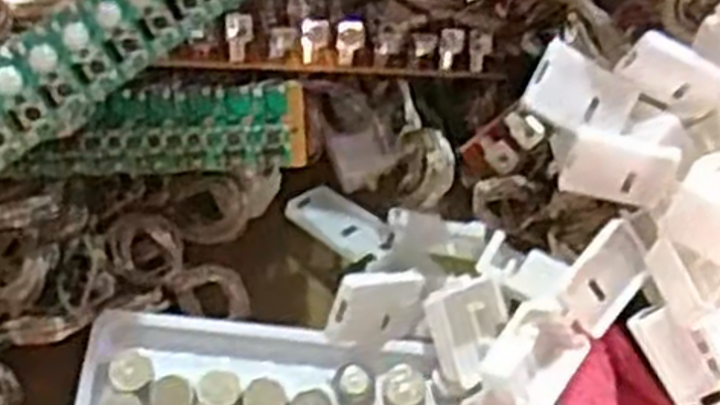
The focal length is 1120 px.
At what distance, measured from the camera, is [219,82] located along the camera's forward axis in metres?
0.294

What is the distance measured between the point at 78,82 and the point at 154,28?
2.3 centimetres

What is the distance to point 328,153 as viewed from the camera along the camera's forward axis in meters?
0.337

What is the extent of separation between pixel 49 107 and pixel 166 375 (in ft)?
0.274

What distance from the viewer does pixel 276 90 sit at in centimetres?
29.4

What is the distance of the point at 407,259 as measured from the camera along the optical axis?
0.321 metres

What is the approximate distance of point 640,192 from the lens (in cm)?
28.7

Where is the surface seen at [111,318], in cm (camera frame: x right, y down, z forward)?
(-6.6, 3.1, 30.3)

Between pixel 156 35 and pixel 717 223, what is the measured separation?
145 mm

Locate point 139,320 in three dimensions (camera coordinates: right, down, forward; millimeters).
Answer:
(-59, 32, 304)

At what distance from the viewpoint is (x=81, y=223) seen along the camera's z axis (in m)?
0.302

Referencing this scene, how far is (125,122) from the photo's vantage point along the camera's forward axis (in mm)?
287

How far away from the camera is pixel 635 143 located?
280mm

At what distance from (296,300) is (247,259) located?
0.019 meters

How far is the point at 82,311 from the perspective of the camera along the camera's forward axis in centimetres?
30.1

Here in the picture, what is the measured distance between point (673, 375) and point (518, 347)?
4.2 centimetres

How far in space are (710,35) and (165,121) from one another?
0.142 m

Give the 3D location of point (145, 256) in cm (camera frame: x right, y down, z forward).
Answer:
(-6.1, 1.5, 31.9)
